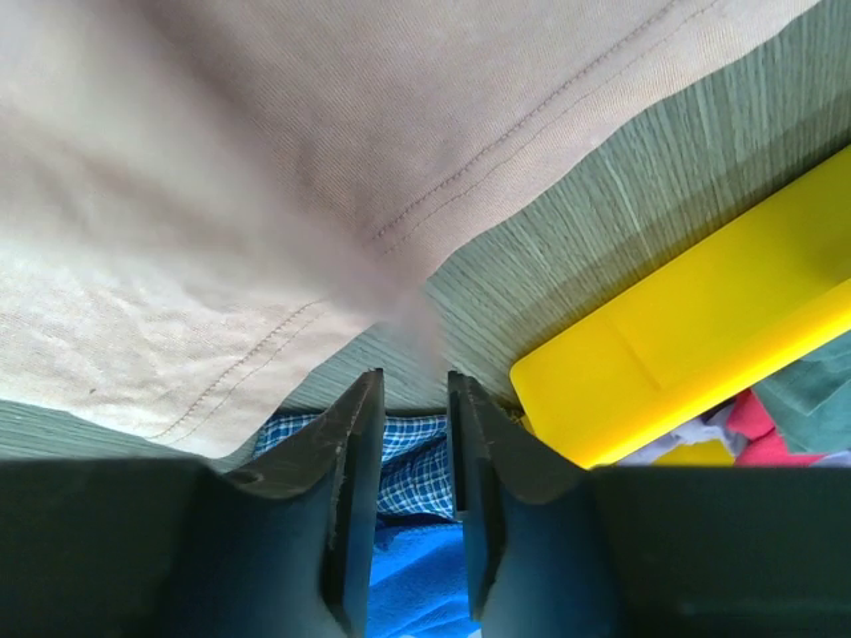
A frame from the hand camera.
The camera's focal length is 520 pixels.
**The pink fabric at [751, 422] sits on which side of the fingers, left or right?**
right

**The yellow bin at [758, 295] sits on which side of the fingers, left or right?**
right

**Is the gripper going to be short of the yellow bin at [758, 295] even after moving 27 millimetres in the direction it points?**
yes

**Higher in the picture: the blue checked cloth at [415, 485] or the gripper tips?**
the gripper tips

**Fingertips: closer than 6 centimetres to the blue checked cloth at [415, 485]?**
no

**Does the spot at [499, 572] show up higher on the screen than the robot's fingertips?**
no

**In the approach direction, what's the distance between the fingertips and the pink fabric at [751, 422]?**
6.0 centimetres

